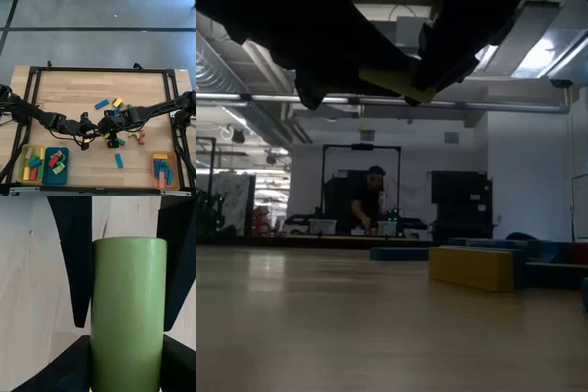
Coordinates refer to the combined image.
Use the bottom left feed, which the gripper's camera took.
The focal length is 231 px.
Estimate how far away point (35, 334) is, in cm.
24.9
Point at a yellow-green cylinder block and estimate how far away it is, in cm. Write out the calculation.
Location: (127, 316)
Endpoints: (91, 319), (163, 321)
Span in pixels = sqrt((163 - 91)^2 + (321 - 319)^2) = 72 px
Real span: about 2.7 cm
Distance from the camera = focal length * real span / span in pixels = 231 * 2.7 / 72 = 8.7 cm
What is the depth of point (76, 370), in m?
0.07
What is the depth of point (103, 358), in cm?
8.7
